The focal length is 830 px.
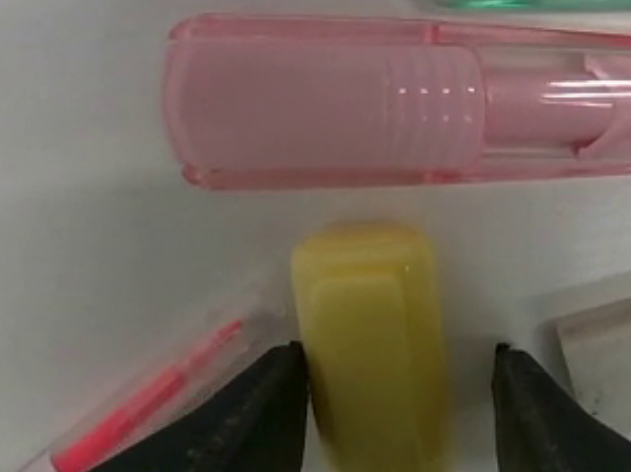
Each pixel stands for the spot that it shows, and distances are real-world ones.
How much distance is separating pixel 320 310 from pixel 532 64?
0.050 m

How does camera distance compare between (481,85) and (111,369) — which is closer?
(481,85)

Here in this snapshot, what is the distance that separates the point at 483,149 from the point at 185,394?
0.071 meters

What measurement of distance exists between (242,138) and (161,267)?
0.034 metres

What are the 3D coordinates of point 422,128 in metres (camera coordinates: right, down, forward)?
(0.016, -0.016, 0.123)

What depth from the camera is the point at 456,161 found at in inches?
4.90

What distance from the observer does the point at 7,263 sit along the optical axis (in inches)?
6.03

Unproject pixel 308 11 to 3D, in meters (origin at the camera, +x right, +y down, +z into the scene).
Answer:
(-0.001, -0.035, 0.132)

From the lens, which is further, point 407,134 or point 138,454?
point 407,134

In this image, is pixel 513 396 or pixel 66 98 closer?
pixel 513 396

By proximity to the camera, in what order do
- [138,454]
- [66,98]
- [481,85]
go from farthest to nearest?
[66,98]
[481,85]
[138,454]

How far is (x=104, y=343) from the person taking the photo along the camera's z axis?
15.5cm

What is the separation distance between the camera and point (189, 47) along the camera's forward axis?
0.127 metres

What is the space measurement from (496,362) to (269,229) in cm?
4.4

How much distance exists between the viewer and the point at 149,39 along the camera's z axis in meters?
0.138

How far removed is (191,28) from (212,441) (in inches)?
2.46

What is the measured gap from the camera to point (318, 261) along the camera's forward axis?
13.1 cm

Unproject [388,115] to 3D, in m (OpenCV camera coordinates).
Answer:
(0.011, -0.018, 0.124)

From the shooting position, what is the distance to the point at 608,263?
5.37 inches

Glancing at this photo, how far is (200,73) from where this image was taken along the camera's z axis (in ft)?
0.413

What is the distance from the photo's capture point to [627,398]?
0.133 meters

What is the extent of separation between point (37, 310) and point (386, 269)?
66 millimetres

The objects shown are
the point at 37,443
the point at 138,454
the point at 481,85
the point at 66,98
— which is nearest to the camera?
the point at 138,454
